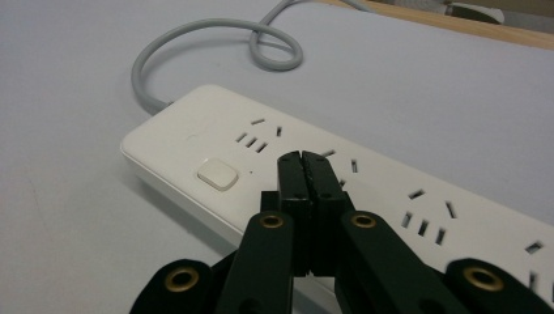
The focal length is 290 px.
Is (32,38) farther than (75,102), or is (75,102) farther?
(32,38)

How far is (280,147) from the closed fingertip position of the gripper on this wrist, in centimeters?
2.8

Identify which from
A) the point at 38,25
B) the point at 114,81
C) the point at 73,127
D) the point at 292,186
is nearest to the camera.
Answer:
the point at 292,186

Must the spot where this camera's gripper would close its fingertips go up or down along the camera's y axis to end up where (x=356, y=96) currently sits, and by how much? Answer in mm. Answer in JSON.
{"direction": "up", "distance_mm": 52}

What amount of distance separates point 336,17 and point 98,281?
0.312m

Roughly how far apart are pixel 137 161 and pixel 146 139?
0.046 feet

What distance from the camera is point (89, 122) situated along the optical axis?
7.74 inches

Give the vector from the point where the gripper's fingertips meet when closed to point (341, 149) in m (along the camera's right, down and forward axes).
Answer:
(0.022, -0.010, 0.023)

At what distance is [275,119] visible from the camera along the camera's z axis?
0.498 ft

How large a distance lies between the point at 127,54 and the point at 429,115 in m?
0.262

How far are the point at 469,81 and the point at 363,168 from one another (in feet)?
0.523

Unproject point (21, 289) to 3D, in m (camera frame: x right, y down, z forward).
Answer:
(-0.109, 0.057, 0.121)

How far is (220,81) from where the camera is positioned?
8.97 inches

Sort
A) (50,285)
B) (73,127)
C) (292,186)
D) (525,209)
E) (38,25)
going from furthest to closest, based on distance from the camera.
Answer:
(38,25)
(73,127)
(525,209)
(50,285)
(292,186)

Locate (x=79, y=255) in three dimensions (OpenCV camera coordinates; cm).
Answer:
(-9.2, 4.6, 13.1)

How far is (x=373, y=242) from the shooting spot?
6.2cm

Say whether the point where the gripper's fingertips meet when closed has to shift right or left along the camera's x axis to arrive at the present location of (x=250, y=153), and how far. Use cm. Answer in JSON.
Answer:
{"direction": "left", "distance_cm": 2.1}

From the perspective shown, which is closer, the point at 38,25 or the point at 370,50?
the point at 370,50

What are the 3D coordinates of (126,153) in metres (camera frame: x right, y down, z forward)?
(-0.074, -0.001, 0.139)

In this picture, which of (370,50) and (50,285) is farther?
(370,50)

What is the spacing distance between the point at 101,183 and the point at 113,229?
0.034 meters

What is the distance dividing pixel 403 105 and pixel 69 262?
0.217m

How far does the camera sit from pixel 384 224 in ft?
0.225

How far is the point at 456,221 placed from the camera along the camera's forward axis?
0.358 feet

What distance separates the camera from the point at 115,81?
231 mm

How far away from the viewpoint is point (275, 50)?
260 millimetres

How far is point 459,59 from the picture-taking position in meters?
0.245
